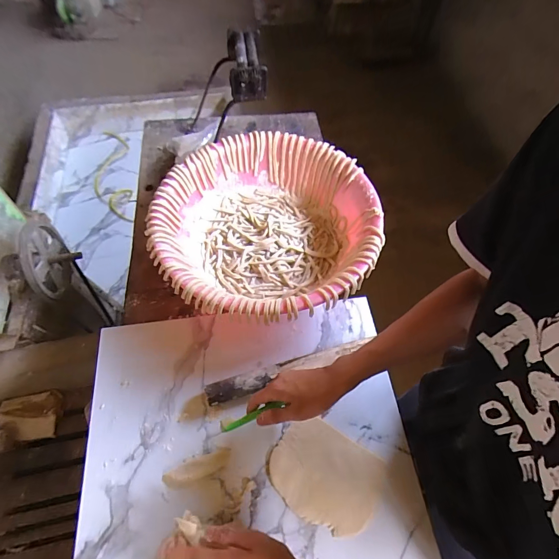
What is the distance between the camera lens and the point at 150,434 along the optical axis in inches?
21.61

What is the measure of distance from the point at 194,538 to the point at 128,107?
2.201m

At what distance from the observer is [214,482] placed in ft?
1.694

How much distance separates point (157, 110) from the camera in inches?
83.90

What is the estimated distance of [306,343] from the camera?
2.070 feet

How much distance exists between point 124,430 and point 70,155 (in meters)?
2.057

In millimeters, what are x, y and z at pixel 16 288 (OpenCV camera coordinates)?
(-648, 23, 861)

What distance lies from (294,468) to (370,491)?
0.376ft

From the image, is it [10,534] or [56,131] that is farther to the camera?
[56,131]

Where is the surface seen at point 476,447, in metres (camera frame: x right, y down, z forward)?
(0.222, 0.190, 0.394)

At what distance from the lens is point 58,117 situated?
200.2 cm

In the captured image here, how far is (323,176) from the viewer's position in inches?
29.32

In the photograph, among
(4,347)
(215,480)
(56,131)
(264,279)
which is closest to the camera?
(215,480)

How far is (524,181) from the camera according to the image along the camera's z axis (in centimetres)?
29.2

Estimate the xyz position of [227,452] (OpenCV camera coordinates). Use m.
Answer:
(-0.079, 0.265, 0.536)

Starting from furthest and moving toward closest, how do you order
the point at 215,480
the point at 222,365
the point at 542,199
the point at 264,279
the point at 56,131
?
1. the point at 56,131
2. the point at 264,279
3. the point at 222,365
4. the point at 215,480
5. the point at 542,199

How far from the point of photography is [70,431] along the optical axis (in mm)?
906

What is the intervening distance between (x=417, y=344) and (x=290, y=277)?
300mm

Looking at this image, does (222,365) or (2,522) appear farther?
(2,522)

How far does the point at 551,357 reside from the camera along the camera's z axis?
0.860ft

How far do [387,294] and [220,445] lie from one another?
1.763 metres

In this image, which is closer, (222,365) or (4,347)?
(222,365)

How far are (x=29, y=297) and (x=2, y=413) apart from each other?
316 mm
